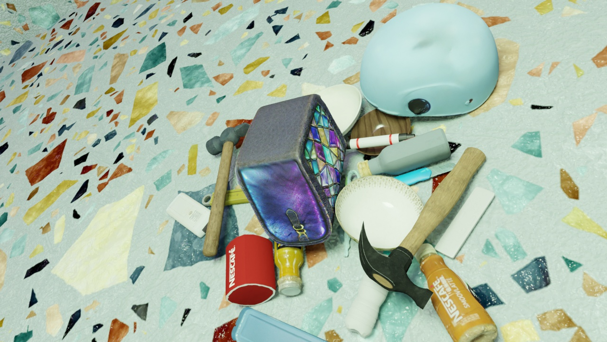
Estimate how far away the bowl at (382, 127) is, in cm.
85.8
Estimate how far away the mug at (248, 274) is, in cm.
78.4
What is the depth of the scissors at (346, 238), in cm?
79.9
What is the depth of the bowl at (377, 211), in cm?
72.4
